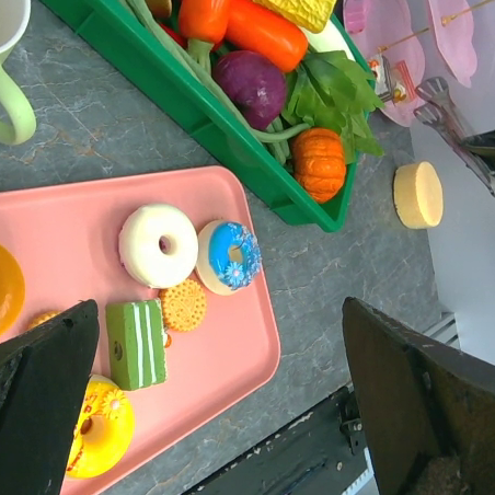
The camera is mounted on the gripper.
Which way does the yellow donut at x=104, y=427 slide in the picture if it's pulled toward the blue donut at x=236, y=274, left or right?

right

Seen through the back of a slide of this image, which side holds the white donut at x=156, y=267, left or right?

right

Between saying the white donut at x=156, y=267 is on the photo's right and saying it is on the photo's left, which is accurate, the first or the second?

the second

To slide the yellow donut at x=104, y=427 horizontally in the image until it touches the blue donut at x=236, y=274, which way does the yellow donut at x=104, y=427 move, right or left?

right

